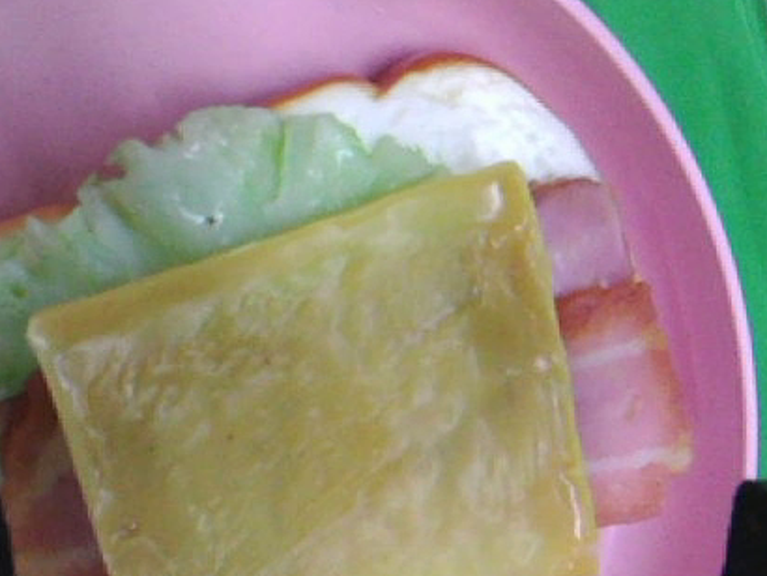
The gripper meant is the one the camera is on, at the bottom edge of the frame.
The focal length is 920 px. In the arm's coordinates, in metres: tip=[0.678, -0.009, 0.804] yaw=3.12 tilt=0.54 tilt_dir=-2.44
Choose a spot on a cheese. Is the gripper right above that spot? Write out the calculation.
Cheese: pixel (320, 425)
Going straight down, the gripper lands at: (289, 503)
Error right in the image ≈ 0.006 m
Error up in the image ≈ 0.012 m
Image right, in the arm's axes = (cos(yaw), sin(yaw)) = (cos(3.12), sin(3.12)) = (-1.000, 0.022)
Image up, in the arm's axes = (-sin(yaw), cos(yaw)) = (-0.022, -1.000)
Move = error right × image right + error up × image up = 0.006 × (-1.000, 0.022) + 0.012 × (-0.022, -1.000) = (-0.006, -0.012) m
Goal = tip + move = (0.678, -0.009) + (-0.006, -0.012) = (0.672, -0.021) m
Length of the move = √((-0.006)² + (-0.012)²) = 0.013 m
Lined up (within 0.02 m)? 0.013 < 0.02, so yes
